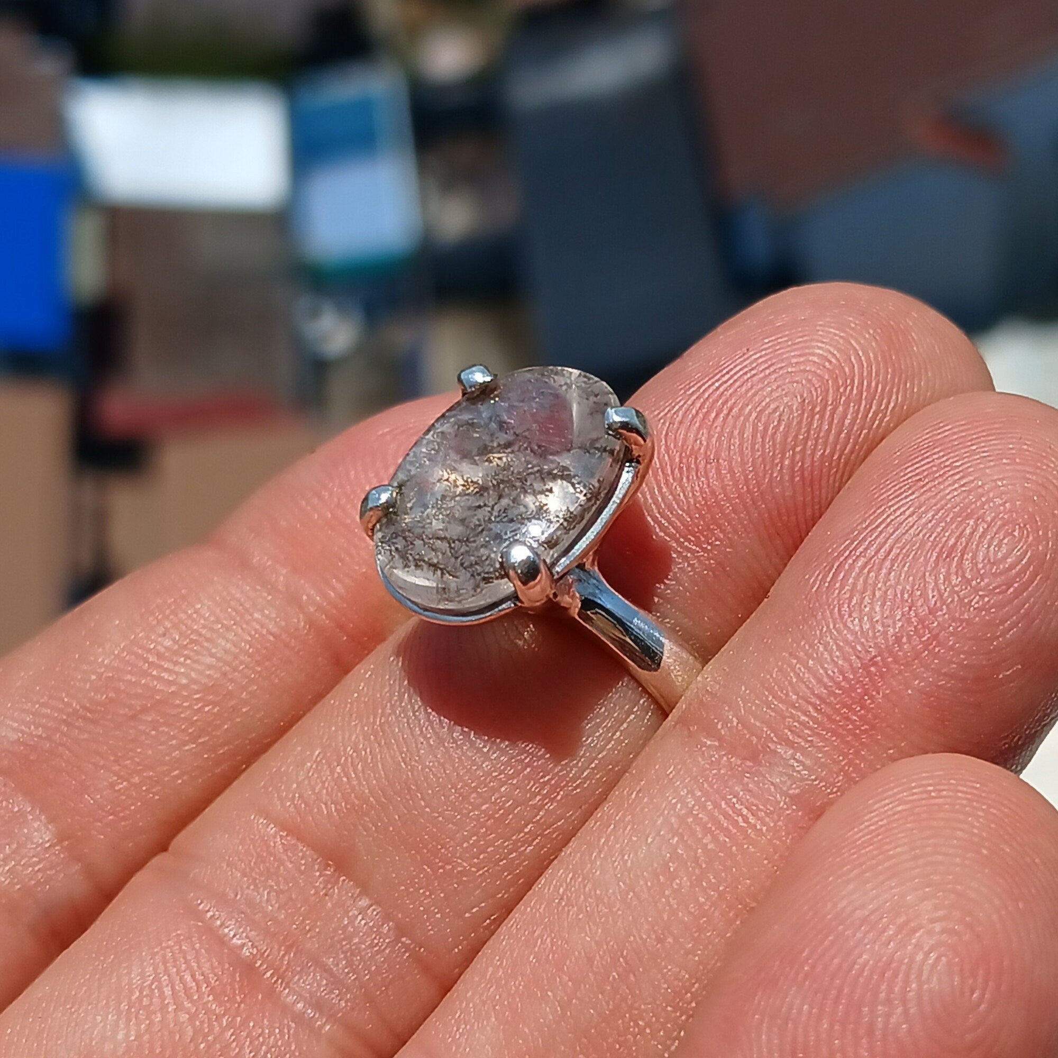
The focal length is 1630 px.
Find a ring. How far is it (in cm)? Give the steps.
Location: (521, 514)
Edge pixels: (436, 419), (686, 685)
Apparent size = sqrt((686 - 436)^2 + (685 - 419)^2) = 365 px
True size ≈ 2.0 cm
Depth = focal length * true size / apparent size = 1630 * 2.0 / 365 = 8.9 cm
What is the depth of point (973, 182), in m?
0.130
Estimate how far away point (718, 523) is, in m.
0.090
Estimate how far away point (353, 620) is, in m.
0.096
